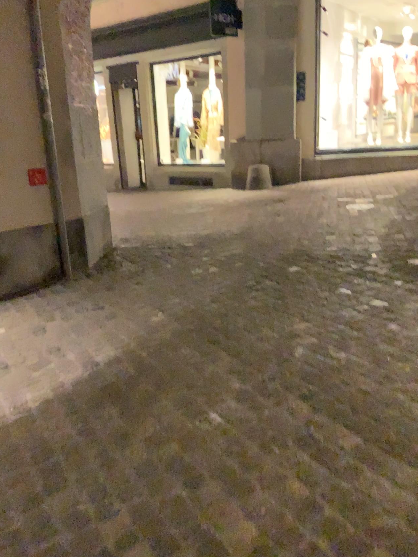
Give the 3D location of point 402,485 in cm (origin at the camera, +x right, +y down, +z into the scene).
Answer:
(64, 68, 177)

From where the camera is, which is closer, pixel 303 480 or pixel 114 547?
pixel 114 547

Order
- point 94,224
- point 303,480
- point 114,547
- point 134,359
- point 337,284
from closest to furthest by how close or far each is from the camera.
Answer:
1. point 114,547
2. point 303,480
3. point 134,359
4. point 337,284
5. point 94,224

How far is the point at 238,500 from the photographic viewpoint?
1.78 m

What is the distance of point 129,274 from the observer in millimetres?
4211

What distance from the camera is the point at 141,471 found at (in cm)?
197

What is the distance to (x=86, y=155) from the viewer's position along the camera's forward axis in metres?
4.47

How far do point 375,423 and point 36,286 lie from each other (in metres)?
2.94

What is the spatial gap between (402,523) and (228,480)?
57 cm

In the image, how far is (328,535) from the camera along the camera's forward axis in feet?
5.27

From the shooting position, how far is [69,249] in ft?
14.2

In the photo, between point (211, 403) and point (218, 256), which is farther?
point (218, 256)

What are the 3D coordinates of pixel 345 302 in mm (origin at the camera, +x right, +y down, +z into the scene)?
(816, 139, 3186)

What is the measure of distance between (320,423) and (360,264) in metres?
1.86

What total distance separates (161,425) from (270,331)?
95cm

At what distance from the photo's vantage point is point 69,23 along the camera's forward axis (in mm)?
4064

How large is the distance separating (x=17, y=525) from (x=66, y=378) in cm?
100

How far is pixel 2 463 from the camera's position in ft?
7.04

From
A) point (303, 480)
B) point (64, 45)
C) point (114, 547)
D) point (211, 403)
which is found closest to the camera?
point (114, 547)

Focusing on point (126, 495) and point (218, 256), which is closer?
point (126, 495)

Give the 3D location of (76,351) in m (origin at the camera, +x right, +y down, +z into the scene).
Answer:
(-0.76, 0.42, 3.05)

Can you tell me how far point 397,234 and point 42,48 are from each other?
10.0 feet

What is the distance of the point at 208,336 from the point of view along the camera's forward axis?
9.71ft
